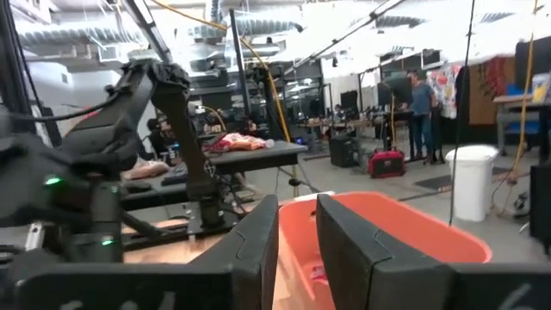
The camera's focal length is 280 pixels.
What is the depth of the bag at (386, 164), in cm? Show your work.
Physical size ≈ 47.9 cm
Edge pixels: (368, 164), (405, 164)
Size in the image = 405 - 368 = 37 px
Distance from the camera = focal length · physical size / size in the image = 280 · 47.9 / 37 = 362.5 cm
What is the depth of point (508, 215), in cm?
231.6
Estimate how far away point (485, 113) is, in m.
3.784
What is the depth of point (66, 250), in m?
0.285
